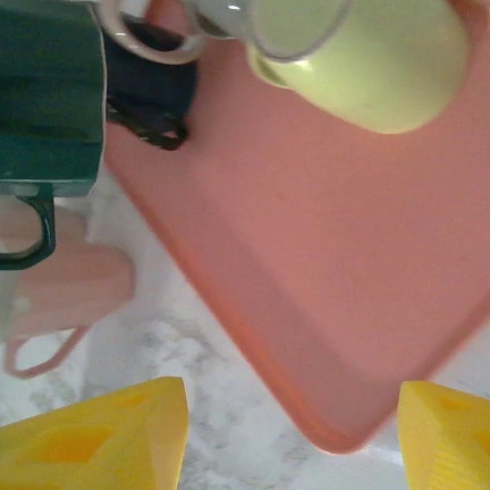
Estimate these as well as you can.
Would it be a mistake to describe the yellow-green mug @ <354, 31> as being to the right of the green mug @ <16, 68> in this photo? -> no
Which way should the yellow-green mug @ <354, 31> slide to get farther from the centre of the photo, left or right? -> right
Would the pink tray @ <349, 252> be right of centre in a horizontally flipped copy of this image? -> no
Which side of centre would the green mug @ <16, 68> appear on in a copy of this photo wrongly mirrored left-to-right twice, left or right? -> left
